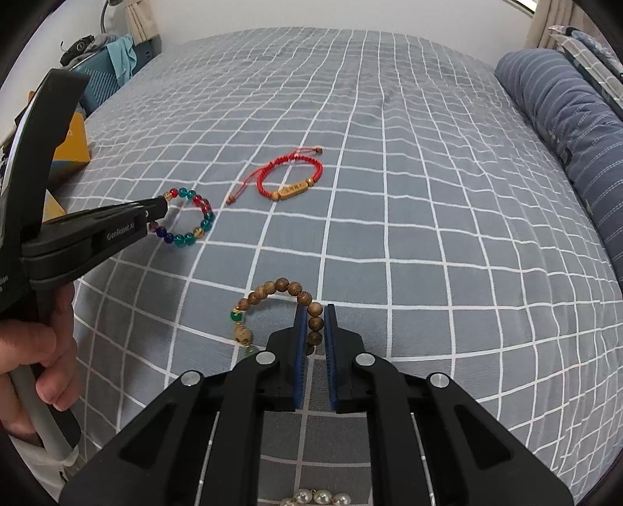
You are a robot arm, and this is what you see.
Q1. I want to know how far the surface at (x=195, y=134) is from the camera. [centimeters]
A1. 28.8

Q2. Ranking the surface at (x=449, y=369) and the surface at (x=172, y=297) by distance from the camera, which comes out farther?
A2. surface at (x=172, y=297)

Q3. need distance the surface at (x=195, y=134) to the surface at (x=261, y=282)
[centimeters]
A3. 27.1

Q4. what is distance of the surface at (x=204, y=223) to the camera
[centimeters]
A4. 19.0

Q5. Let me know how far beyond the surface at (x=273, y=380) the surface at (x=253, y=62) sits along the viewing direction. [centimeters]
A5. 42.8

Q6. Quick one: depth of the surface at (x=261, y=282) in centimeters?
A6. 16.5

